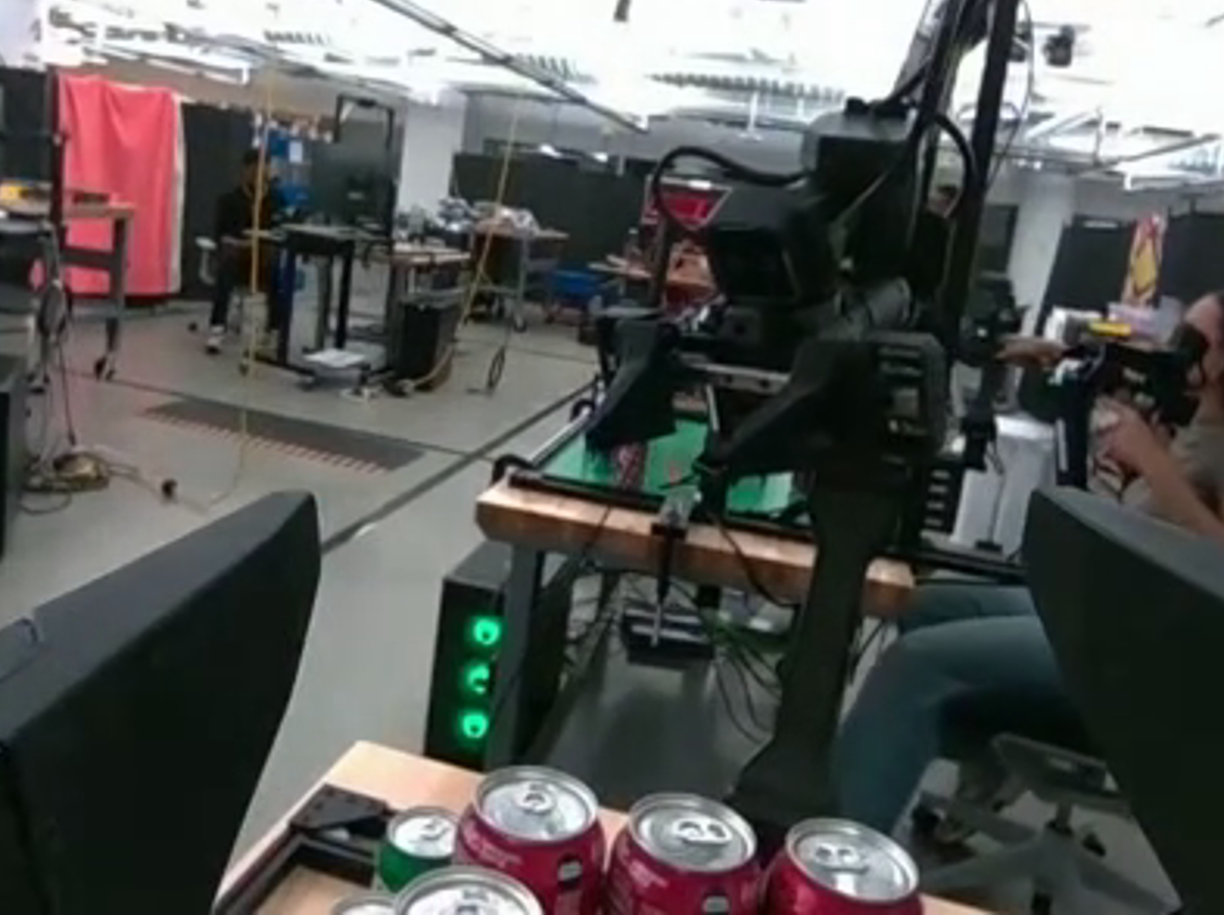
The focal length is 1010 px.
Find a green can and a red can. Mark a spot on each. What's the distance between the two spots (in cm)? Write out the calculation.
Green can: at (418, 841), depth: about 65.7 cm
Red can: at (531, 832), depth: about 41.2 cm
Difference in the image plane: about 14.9 cm
Depth difference = 65.7 - 41.2 = 24.5 cm
Total distance = sqrt(difference in the image plane^2 + depth difference^2) = sqrt(14.9^2 + 24.5^2) = 28.7 cm
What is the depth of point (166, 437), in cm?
461.1
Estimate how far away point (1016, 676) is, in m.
1.66
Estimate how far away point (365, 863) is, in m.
0.78
